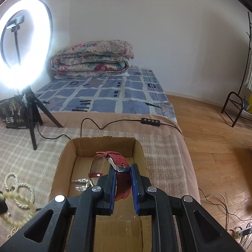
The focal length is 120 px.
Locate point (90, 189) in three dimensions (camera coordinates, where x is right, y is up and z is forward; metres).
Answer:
(-0.025, -0.044, 0.072)

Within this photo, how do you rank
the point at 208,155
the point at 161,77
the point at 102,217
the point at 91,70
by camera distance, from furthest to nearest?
the point at 161,77, the point at 91,70, the point at 208,155, the point at 102,217

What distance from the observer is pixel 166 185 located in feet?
0.78

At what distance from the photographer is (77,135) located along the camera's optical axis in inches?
14.26

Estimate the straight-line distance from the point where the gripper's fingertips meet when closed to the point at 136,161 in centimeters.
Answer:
15.9

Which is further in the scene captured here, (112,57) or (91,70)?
(91,70)

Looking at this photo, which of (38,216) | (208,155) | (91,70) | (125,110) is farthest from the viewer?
(91,70)

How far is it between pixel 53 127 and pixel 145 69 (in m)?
1.23

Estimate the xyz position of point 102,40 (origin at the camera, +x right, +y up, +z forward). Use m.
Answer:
(-0.185, 0.711, 0.793)

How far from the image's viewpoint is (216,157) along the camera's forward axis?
0.71 metres

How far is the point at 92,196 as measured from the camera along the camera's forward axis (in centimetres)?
6.6

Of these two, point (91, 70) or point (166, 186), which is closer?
point (166, 186)

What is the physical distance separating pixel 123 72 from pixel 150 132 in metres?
0.75

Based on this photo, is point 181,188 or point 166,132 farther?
point 166,132

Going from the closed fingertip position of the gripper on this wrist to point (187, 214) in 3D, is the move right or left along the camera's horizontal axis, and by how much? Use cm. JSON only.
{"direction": "right", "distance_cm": 4.0}

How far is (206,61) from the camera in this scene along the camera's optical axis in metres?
1.13

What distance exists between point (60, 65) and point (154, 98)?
33.62 inches

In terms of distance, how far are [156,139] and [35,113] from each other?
43.9 cm

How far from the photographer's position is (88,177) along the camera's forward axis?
249 millimetres

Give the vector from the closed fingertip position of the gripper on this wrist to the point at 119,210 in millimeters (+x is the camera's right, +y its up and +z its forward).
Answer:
(-9, -122, 68)

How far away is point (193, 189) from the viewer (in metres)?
0.24

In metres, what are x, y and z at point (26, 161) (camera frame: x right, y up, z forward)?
(-0.306, -0.103, 0.261)

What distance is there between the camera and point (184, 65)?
124.0 cm

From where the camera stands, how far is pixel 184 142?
0.38 metres

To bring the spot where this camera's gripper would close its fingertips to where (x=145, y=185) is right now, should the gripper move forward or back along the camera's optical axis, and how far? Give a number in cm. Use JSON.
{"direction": "back", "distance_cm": 4.2}

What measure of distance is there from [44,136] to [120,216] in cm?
35.3

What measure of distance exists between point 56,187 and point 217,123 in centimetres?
148.2
